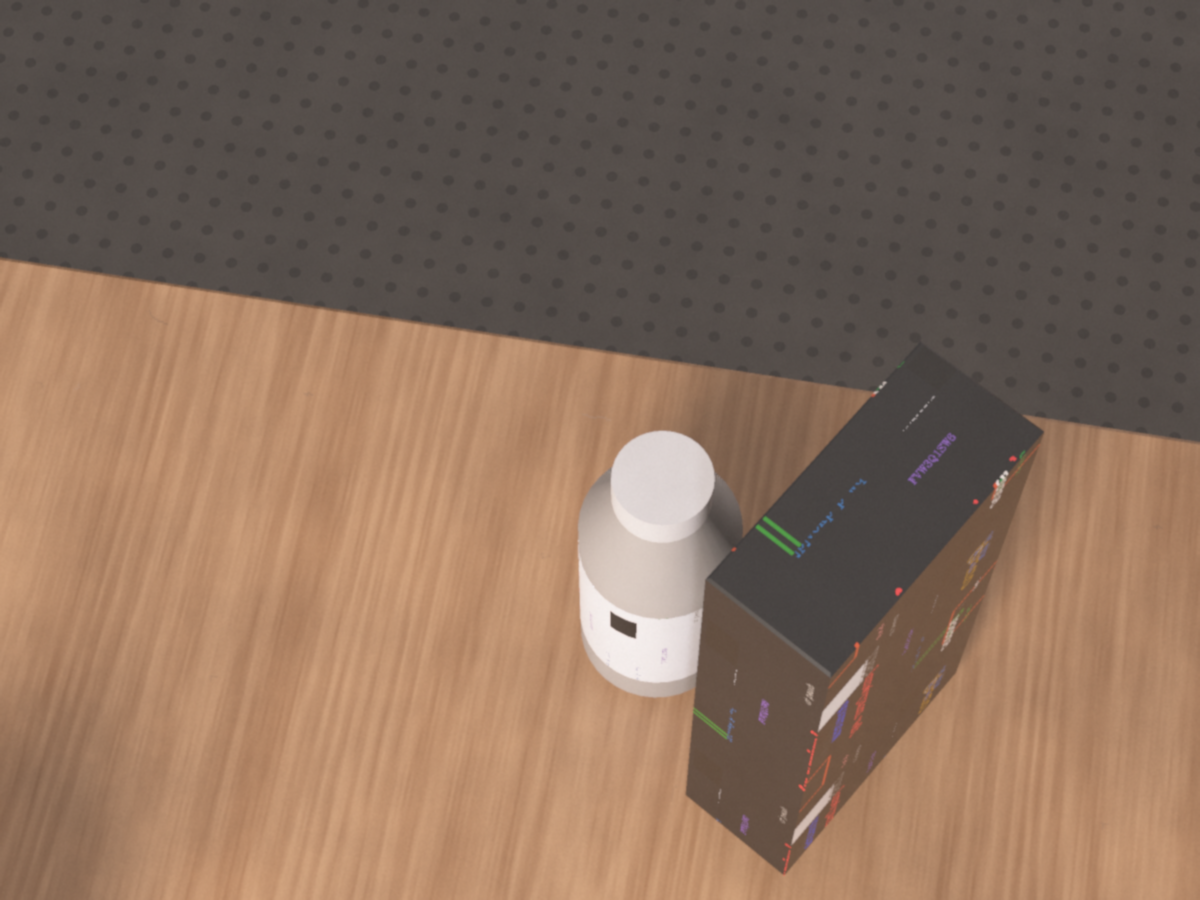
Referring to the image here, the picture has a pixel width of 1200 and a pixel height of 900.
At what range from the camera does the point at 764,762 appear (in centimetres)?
73.7

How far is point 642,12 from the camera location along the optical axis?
197.4cm

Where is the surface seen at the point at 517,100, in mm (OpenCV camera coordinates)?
(-63, -266, 1942)

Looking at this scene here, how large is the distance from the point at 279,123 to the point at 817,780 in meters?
1.281

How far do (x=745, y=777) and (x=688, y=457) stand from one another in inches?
3.91

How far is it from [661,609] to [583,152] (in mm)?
1188

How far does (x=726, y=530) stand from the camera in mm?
762

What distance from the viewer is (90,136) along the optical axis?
1.930 m

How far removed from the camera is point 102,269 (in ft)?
6.174

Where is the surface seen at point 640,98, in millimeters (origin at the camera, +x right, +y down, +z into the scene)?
(31, -268, 1942)

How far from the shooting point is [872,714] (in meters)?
0.744

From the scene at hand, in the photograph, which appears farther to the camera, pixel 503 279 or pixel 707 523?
pixel 503 279

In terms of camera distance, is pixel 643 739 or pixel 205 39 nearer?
pixel 643 739

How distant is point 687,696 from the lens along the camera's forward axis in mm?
840

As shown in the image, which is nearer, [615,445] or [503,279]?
[615,445]

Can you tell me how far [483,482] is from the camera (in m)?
0.872

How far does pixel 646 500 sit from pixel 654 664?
0.301 feet
